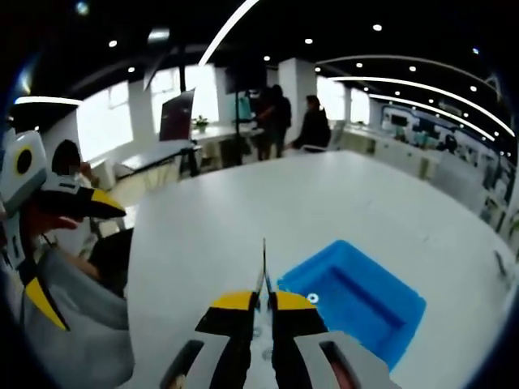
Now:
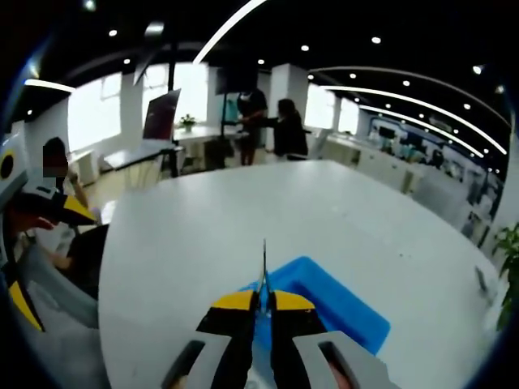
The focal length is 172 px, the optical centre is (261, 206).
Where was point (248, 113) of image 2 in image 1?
[260, 110]
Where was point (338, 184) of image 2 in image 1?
[359, 173]
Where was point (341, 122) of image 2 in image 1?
[353, 113]
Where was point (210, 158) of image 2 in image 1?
[226, 157]
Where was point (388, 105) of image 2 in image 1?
[397, 92]
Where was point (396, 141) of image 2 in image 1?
[408, 128]
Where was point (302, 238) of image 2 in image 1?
[332, 226]
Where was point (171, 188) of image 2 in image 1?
[192, 186]
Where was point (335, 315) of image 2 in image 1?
[373, 299]
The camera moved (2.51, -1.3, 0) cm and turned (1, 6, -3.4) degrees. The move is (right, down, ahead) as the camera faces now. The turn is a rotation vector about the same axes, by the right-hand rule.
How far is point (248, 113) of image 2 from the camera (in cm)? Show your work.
Same point in image 1: (260, 110)
Lens distortion: too large to triangulate
Depth: about 203.7 cm
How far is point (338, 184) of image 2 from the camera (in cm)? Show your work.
Same point in image 1: (359, 173)
Lens distortion: too large to triangulate
Depth: about 68.1 cm
